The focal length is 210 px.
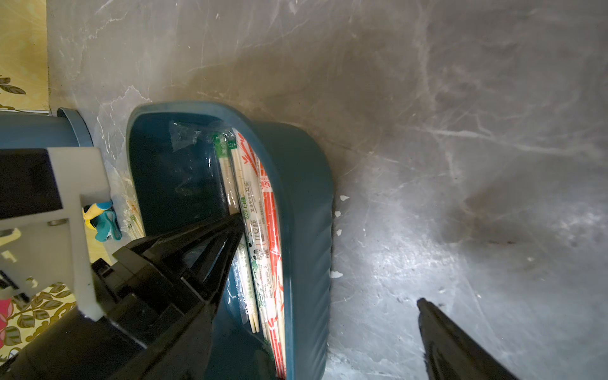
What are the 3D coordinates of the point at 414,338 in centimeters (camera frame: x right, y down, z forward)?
(7.2, 9.4, 14.5)

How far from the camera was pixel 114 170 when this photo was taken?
1.300ft

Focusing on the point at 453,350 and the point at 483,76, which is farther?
the point at 483,76

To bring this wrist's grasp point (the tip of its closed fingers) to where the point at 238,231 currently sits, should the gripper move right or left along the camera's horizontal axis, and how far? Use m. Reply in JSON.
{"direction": "left", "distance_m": 0.061}

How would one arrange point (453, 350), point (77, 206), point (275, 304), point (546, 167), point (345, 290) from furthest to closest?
1. point (275, 304)
2. point (345, 290)
3. point (77, 206)
4. point (546, 167)
5. point (453, 350)

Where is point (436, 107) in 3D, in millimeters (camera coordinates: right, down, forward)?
(65, -39, 108)

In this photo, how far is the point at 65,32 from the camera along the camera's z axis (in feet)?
1.181

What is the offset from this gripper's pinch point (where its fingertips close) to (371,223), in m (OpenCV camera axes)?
(0.042, -0.031, 0.046)

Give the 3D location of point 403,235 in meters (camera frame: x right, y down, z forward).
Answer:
(0.060, 0.026, 0.132)

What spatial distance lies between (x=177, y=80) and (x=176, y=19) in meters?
0.050

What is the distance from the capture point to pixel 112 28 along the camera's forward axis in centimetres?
27.2

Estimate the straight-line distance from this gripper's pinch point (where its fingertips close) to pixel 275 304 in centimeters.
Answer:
10.6

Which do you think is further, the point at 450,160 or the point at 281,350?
the point at 281,350

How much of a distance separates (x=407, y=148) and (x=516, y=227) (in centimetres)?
6.1

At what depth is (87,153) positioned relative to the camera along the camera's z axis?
0.117 meters

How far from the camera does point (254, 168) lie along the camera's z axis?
0.166 meters

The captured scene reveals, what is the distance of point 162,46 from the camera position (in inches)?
8.78

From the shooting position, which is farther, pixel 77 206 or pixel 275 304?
pixel 275 304

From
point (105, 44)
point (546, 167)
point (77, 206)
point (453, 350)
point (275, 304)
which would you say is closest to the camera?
point (453, 350)

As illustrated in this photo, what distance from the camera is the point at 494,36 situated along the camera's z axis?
3.59 inches

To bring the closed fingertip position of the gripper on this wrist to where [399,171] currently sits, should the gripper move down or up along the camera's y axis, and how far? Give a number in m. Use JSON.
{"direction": "up", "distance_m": 0.061}

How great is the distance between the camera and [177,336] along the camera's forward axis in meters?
0.078

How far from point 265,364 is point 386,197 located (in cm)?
20.6

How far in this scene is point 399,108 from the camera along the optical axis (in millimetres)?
117

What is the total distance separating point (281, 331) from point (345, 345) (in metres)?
0.056

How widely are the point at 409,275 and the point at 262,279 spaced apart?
0.119 meters

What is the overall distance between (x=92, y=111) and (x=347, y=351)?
21.12 inches
